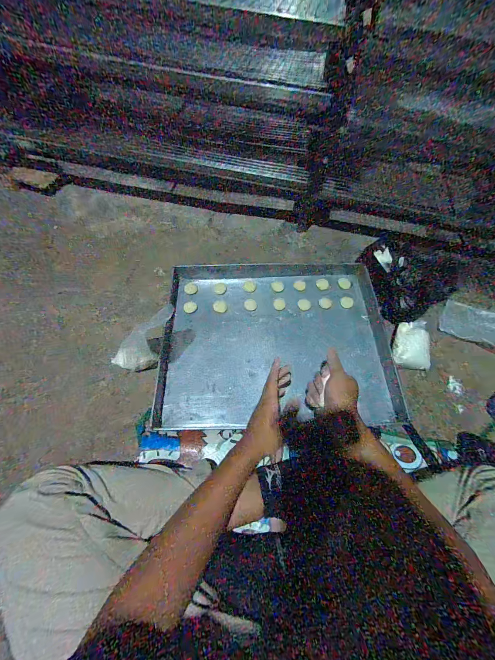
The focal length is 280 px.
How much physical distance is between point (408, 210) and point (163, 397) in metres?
0.728

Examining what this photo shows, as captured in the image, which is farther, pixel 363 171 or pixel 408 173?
pixel 363 171

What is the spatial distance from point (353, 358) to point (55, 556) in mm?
629

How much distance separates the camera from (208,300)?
0.734 meters

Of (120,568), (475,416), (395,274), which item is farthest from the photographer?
(395,274)

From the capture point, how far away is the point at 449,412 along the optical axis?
62.7 centimetres

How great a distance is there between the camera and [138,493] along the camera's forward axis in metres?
0.434

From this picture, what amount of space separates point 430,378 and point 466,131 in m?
0.503

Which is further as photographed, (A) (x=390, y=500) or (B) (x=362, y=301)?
(B) (x=362, y=301)

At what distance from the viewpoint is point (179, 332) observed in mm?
689

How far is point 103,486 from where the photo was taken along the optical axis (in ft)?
1.379

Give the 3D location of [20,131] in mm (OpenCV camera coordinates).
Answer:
(-494, -432, 603)

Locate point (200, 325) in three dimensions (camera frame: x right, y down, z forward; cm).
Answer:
(-12.1, -1.1, 70.8)

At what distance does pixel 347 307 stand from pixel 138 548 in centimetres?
64.6

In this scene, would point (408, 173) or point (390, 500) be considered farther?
point (408, 173)

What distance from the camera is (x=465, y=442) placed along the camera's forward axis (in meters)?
0.581

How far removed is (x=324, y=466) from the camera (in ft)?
1.479

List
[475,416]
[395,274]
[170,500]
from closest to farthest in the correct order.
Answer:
[170,500] < [475,416] < [395,274]

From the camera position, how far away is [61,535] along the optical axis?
1.206ft

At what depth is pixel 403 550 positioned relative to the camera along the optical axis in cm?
35.1

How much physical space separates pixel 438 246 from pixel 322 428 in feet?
1.664

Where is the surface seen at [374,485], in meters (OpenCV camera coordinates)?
(0.184, 0.226, 0.402)

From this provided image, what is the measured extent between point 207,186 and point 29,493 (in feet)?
2.786
